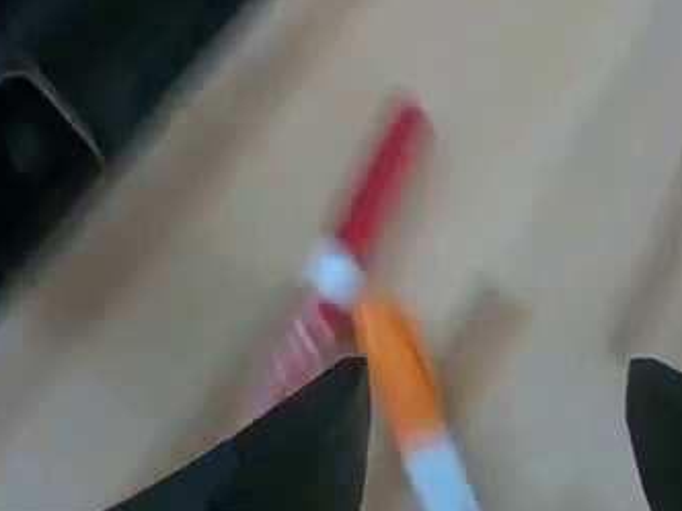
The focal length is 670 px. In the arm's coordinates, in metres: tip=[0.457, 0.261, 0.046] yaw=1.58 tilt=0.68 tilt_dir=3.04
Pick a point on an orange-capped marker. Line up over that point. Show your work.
Orange-capped marker: at (403, 382)
Where the gripper would land: (464, 412)
Gap right in the image ≈ -0.015 m
Gap up in the image ≈ 0.006 m
Image right, in the arm's axes = (cos(yaw), sin(yaw)) = (cos(1.58), sin(1.58)) = (-0.009, 1.000)
Image up, in the arm's axes = (-sin(yaw), cos(yaw)) = (-1.000, -0.009)
Move = gap right × image right + gap up × image up = -0.015 × (-0.009, 1.000) + 0.006 × (-1.000, -0.009) = (-0.006, -0.015) m
Goal = tip + move = (0.457, 0.261) + (-0.006, -0.015) = (0.451, 0.246) m
Length of the move = √((-0.006)² + (-0.015)²) = 0.016 m
Lined up already (within 0.02 m)? 0.016 < 0.02, so yes
